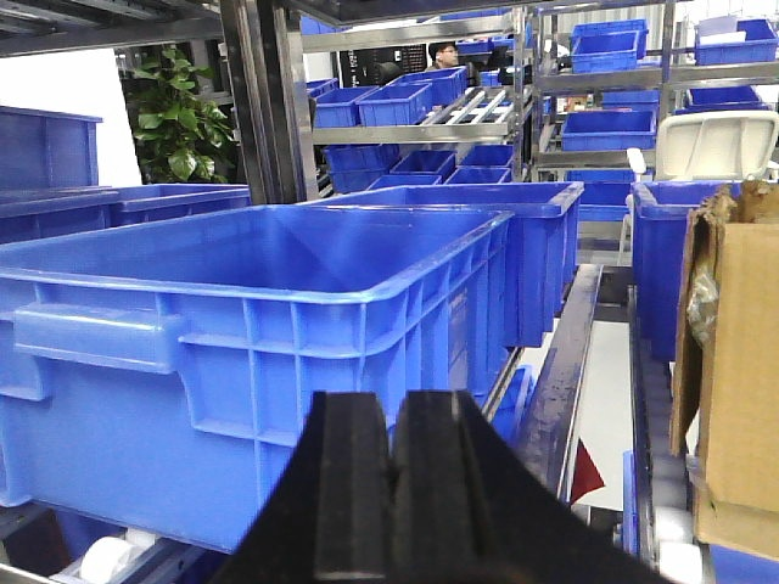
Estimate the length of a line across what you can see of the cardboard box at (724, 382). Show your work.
Actual size ≈ 19.0 cm
Opposite edges: (724, 220), (724, 544)
Apparent size = 544 - 220 = 324 px
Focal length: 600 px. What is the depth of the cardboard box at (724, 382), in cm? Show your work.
Distance = focal length · actual size / apparent size = 600 · 19.0 / 324 = 35.2 cm
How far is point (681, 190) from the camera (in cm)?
92.1
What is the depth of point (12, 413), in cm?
39.7
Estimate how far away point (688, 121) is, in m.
2.023
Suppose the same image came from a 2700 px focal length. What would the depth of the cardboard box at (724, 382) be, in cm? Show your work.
Distance = focal length · actual size / apparent size = 2700 · 19.0 / 324 = 158.3 cm
